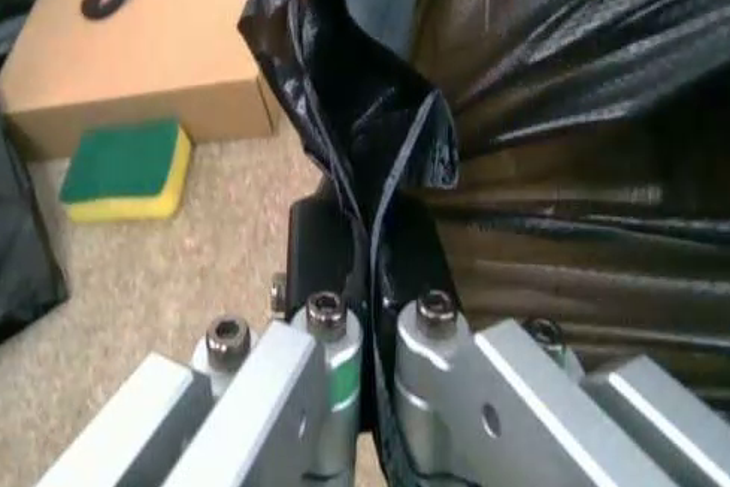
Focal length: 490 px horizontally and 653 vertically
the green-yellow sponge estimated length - 11.7cm
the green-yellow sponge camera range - 43.3cm
